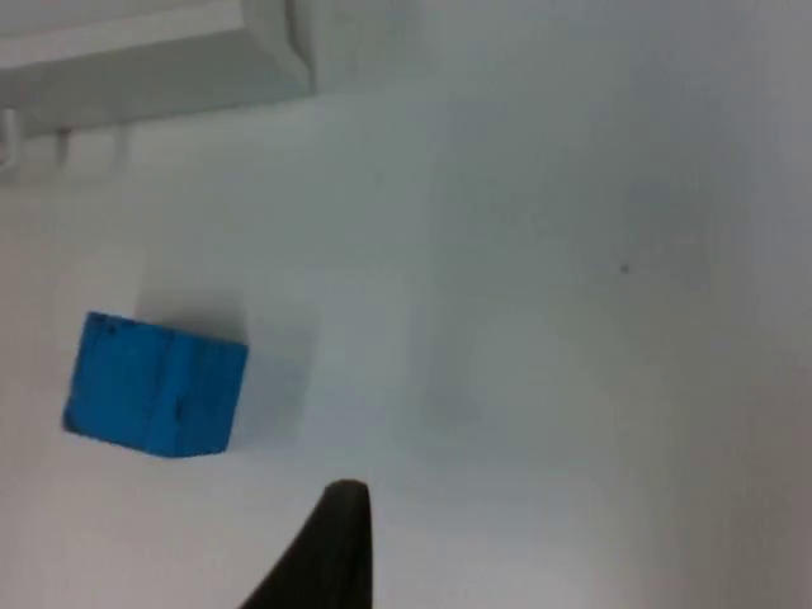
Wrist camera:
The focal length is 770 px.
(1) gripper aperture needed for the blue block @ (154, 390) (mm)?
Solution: ~48 mm
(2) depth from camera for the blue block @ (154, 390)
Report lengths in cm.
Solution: ~30.1 cm
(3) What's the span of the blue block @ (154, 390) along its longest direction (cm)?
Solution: ~6.8 cm
